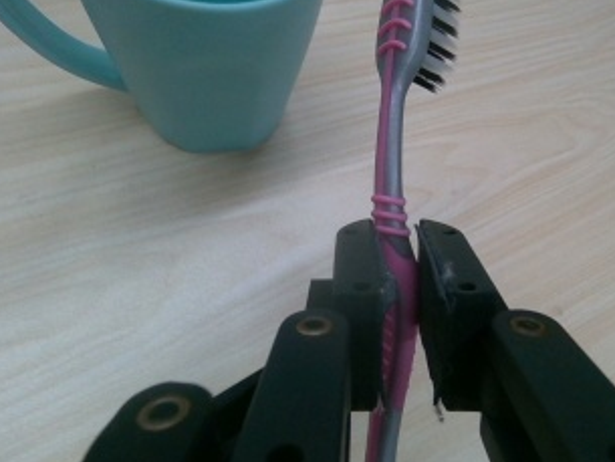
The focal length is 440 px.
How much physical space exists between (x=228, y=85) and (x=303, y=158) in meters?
0.072

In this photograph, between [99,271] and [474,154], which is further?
[474,154]

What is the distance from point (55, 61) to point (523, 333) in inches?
7.81

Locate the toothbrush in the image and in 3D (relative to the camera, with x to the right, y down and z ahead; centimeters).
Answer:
(392, 178), at (2.1, -1.3, 10.4)

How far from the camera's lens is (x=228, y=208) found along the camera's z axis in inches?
8.39

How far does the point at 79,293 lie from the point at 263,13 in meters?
0.135

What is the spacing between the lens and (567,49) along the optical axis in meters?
0.292

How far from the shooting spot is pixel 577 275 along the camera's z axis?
0.234 metres

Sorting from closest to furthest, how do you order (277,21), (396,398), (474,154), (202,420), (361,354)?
(202,420) < (361,354) < (396,398) < (277,21) < (474,154)

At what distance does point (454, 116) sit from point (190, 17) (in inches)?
6.91

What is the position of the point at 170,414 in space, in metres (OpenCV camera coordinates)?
(-0.018, 0.025, 0.062)

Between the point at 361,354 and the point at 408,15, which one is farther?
the point at 408,15

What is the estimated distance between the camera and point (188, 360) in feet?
0.621

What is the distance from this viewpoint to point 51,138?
21.1 centimetres

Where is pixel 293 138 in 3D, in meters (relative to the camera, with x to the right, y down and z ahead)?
(-0.007, -0.048, 0.231)

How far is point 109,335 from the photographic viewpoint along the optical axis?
0.188 metres

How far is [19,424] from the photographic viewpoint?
0.570ft

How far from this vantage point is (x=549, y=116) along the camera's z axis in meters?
0.268
